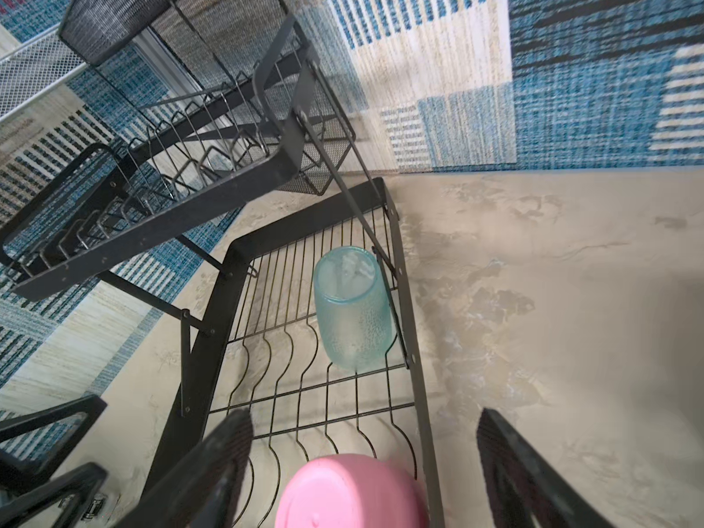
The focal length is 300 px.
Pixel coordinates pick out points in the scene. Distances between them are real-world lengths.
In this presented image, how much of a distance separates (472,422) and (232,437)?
0.251m

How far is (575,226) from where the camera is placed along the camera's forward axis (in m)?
0.323

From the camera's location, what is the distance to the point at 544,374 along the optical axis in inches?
10.37

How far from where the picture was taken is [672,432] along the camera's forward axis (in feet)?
0.681

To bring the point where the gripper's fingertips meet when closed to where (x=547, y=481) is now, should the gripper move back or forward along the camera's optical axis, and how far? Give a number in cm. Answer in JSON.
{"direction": "back", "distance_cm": 3.0}

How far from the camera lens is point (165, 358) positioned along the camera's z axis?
0.545m

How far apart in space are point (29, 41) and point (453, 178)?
66.9 cm

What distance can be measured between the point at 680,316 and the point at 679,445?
0.323 feet

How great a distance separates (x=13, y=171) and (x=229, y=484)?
0.704 metres

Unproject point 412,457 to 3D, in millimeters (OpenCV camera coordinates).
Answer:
(55, 165, 271)

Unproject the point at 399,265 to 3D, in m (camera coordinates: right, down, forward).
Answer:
(0.056, 0.001, 0.344)

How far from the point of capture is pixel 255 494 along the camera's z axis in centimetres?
32.4

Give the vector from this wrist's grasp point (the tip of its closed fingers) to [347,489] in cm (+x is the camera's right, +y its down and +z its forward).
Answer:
(-0.7, 7.2, 7.8)

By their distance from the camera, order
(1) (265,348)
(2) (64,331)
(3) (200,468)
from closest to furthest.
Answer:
(3) (200,468) < (1) (265,348) < (2) (64,331)

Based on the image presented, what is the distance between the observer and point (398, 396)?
309 mm

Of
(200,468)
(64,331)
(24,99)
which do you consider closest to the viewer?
(200,468)

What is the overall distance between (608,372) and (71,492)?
1.297 feet

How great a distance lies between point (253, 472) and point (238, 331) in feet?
0.656

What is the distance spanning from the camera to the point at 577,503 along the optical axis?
60 mm

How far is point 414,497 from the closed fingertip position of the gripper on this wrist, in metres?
0.176

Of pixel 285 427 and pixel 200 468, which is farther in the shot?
pixel 285 427

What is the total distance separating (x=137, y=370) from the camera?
56.3cm

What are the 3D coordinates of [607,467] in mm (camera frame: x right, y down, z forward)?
(191, 141, 214)

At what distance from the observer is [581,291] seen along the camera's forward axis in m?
0.285

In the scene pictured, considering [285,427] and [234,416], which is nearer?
[234,416]

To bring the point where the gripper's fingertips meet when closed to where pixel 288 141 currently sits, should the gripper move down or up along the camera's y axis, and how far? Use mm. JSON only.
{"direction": "up", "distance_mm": 118}
